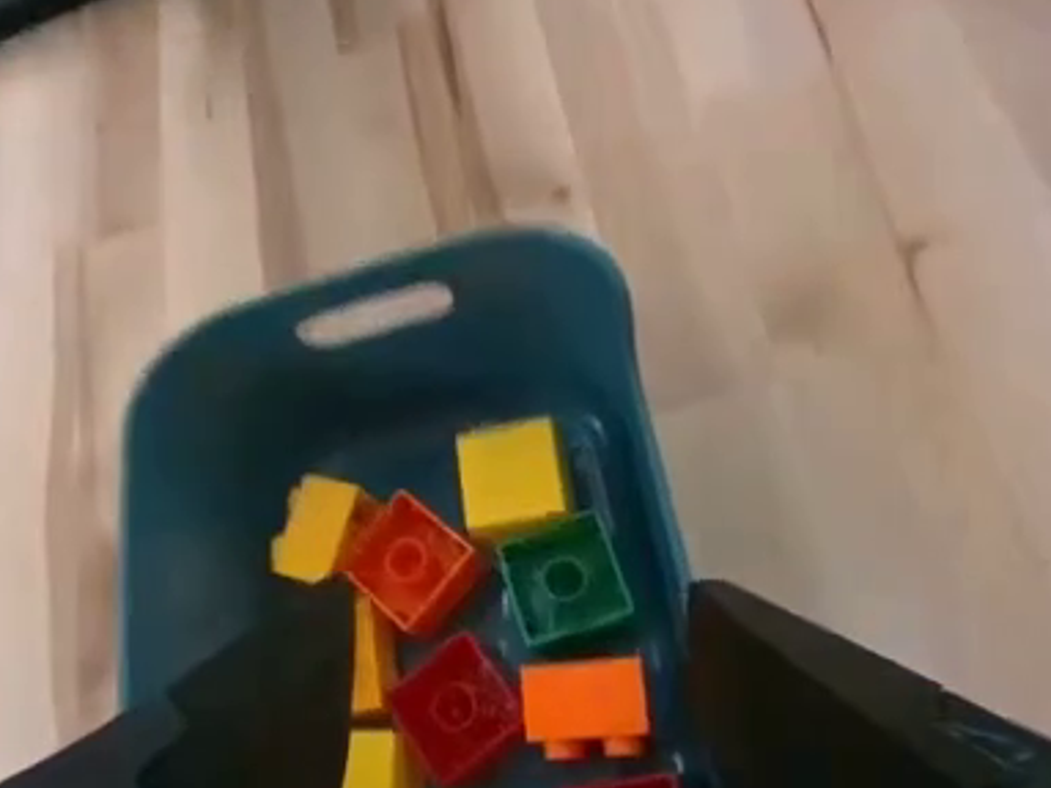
Straight-line distance, the green block seen at 561,569 to the yellow block seen at 511,454: 36 millimetres.
The estimate for the length of the orange block seen at 585,707 is 32 millimetres.
From the image, the width of the green block seen at 561,569 is estimated at 32 millimetres.
The width across the yellow block seen at 511,454 works out to 31 millimetres.
